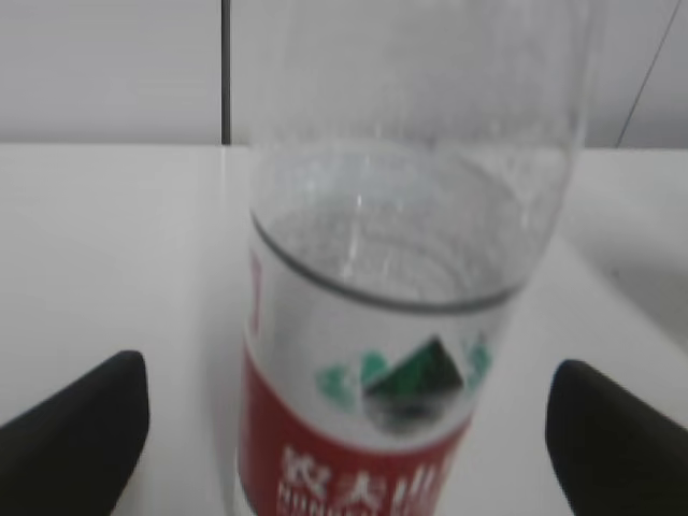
Q: Tell me the distance from the viewpoint to the spot at column 300, row 448. I need it in centimetres.
A: 12 cm.
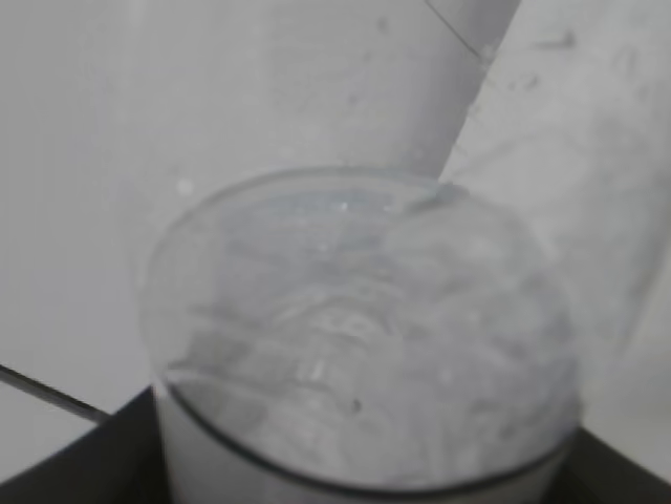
Q: Tell me the distance from the viewpoint to the spot at column 3, row 417. I need it in centimetres.
A: 24 cm.
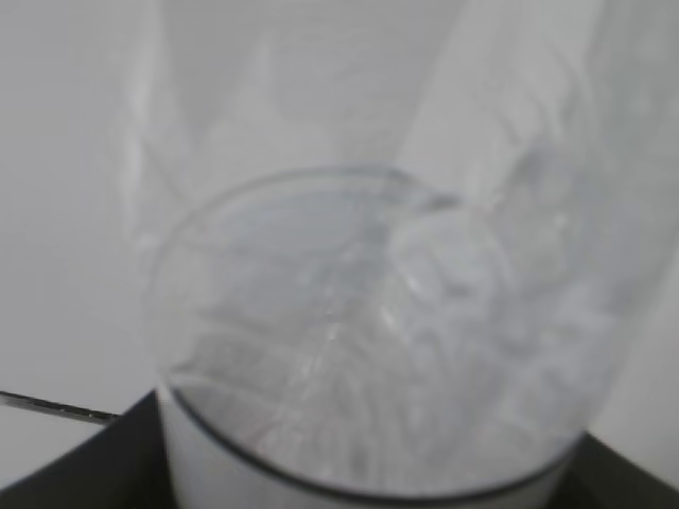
Q: Tell me the distance from the viewpoint to the spot at column 81, row 365. I need it in centimetres.
A: 27 cm.
